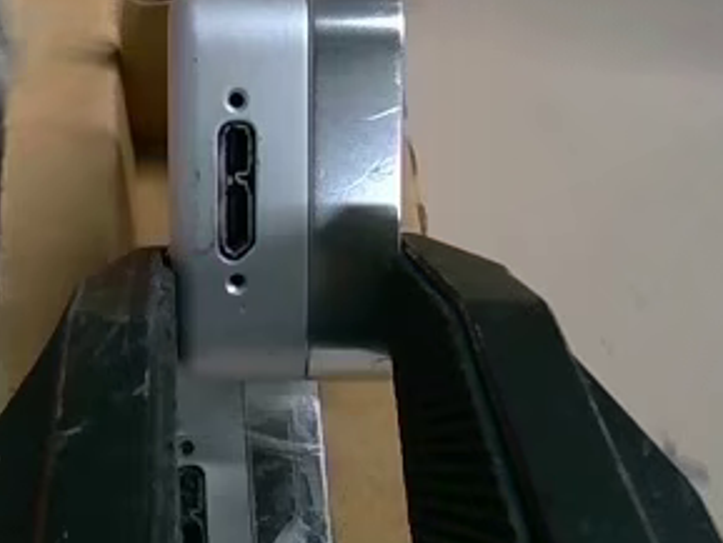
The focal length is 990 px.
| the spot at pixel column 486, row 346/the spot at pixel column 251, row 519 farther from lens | the spot at pixel column 251, row 519 |
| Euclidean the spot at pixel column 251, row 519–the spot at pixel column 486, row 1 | 12.8 cm |
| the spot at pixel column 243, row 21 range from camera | 9.4 cm |
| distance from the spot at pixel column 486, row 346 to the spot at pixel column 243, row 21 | 3.9 cm |
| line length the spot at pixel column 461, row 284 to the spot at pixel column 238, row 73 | 2.9 cm |
